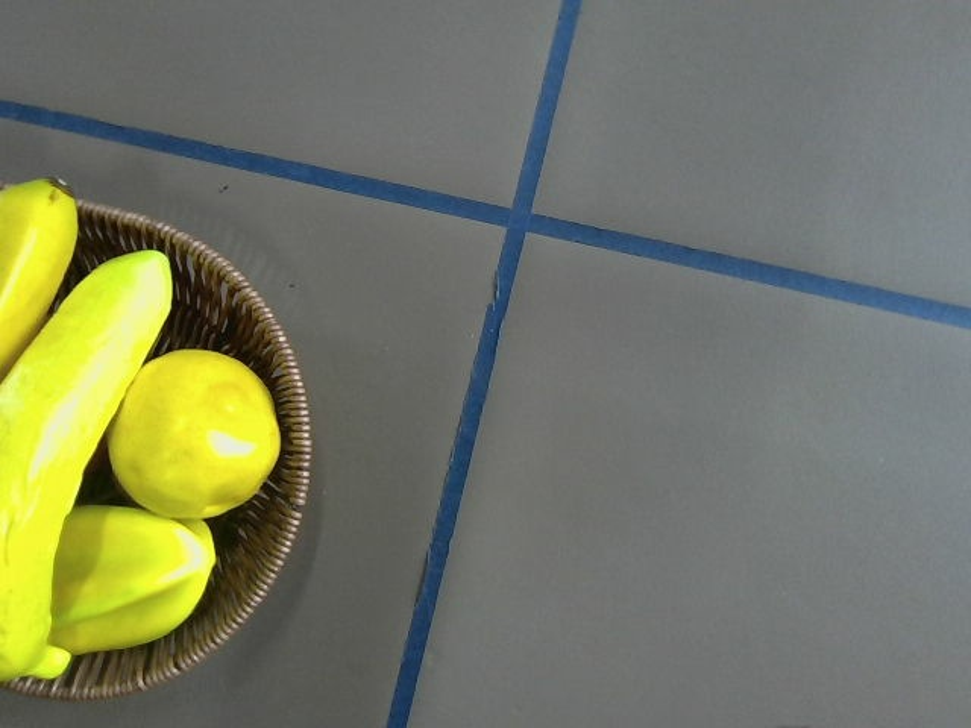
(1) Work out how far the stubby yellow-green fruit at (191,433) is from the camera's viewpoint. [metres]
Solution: roughly 0.30 metres
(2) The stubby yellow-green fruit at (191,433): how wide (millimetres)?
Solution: roughly 68 millimetres
